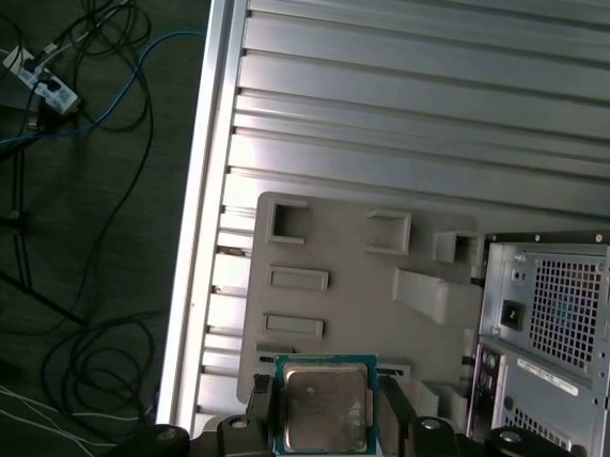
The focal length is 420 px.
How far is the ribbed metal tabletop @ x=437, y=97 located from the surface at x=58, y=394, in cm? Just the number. 133.3
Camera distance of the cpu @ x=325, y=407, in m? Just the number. 0.152
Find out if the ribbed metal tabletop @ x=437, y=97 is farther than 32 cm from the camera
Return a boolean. True
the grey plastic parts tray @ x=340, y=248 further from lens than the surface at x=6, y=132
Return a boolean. False
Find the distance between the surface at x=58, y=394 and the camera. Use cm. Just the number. 122.6
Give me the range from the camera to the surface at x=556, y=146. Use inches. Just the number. 17.2
